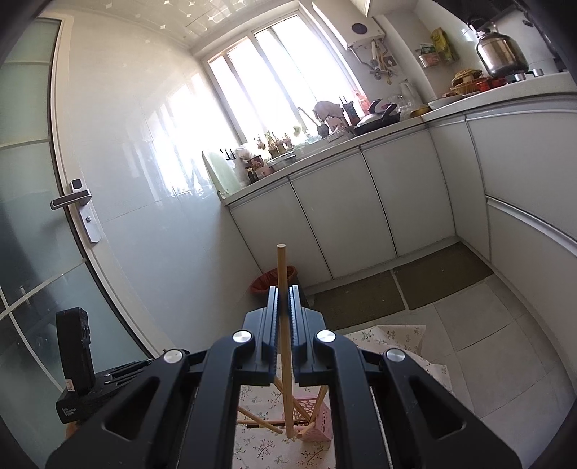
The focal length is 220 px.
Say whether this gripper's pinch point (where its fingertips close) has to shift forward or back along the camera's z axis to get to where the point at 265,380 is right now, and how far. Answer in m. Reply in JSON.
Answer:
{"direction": "back", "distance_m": 0.062}

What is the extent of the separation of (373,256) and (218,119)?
1507 millimetres

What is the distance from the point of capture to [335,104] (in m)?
1.25

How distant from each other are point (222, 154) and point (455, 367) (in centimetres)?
170.3

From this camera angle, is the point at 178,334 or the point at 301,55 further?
the point at 301,55

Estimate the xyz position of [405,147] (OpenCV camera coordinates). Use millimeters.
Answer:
(608, -458, 929)

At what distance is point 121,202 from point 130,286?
1.100ft

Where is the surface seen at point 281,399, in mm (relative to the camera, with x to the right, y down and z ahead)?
(-8, 417, 469)

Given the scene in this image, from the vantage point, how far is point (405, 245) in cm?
112.1

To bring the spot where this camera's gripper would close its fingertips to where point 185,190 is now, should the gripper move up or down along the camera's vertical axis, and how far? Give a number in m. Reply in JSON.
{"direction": "up", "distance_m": 0.266}

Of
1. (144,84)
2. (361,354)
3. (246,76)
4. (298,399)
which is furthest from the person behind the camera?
(246,76)

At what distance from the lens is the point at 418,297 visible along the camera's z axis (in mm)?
898

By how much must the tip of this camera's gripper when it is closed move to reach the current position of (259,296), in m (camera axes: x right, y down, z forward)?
(-0.129, 0.257, 0.967)

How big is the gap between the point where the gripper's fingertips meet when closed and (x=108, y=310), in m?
0.52

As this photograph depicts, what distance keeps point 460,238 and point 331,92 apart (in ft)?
4.58

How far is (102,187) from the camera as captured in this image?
54.2 centimetres

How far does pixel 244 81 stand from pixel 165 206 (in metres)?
1.44

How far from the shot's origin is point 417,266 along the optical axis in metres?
1.09

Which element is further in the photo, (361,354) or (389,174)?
(389,174)

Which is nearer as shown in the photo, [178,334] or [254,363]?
[254,363]

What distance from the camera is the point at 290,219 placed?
3.952 feet

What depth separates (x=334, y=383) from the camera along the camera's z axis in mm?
63

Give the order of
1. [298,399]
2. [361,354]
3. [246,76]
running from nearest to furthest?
[361,354] → [298,399] → [246,76]

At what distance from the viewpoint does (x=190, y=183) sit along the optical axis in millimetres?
1016

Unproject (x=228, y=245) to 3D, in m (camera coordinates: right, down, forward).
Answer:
(-0.296, 0.036, 1.155)

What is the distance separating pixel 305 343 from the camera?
0.08 metres

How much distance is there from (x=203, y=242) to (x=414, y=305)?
3.350 ft
